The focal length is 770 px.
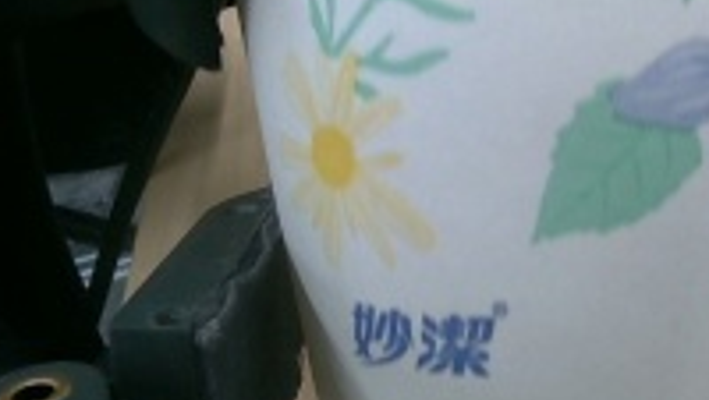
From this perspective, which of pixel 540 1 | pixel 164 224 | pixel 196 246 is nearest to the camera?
pixel 540 1

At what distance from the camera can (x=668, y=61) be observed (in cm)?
5.9

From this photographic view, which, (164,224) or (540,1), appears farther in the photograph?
(164,224)

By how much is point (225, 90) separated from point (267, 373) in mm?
359

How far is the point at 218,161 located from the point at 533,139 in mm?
327

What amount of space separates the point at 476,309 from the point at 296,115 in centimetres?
2.4

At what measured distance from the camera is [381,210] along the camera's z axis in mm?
67

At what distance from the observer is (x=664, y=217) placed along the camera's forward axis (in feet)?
0.20

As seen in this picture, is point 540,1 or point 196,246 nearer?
point 540,1

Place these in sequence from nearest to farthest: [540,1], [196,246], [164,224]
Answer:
[540,1], [196,246], [164,224]

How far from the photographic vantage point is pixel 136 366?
67 millimetres

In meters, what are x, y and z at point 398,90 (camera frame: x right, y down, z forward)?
(0.004, -0.009, 0.063)

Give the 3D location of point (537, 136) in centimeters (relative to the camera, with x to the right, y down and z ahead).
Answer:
(1.5, -0.5, 6.1)

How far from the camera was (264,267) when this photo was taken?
0.08 m

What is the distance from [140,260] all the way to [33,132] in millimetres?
135

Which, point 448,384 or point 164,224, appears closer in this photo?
point 448,384

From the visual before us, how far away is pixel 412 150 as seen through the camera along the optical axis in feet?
0.21

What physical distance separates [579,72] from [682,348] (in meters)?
0.03

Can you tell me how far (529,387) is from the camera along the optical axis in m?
0.07

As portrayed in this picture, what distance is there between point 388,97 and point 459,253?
1.4 cm

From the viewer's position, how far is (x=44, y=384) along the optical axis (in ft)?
0.22

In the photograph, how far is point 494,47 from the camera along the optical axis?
0.195 ft

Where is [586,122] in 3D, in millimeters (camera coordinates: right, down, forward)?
(19, -6, 60)
